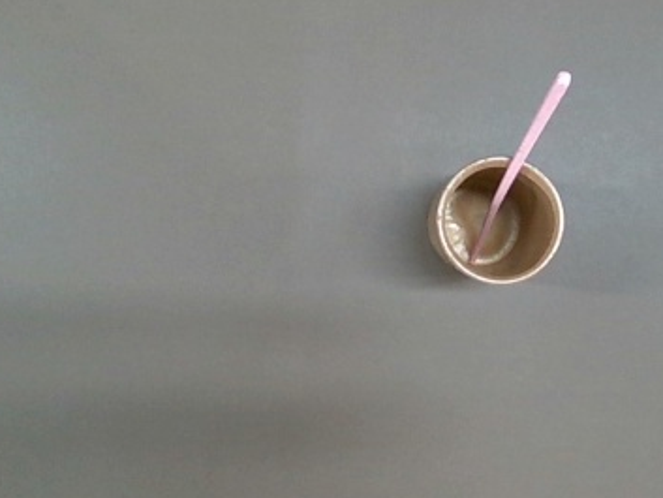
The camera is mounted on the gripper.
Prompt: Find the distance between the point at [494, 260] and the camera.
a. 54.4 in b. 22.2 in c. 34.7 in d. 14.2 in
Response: b. 22.2 in

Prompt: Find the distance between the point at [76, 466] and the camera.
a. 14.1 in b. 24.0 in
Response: b. 24.0 in

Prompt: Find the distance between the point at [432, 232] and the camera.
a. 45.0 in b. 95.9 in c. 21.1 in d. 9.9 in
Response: c. 21.1 in

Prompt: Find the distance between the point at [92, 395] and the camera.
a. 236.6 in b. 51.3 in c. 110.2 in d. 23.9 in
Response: d. 23.9 in

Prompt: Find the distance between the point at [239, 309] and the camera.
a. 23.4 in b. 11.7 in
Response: a. 23.4 in

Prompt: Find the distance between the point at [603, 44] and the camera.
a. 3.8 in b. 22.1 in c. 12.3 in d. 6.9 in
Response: b. 22.1 in

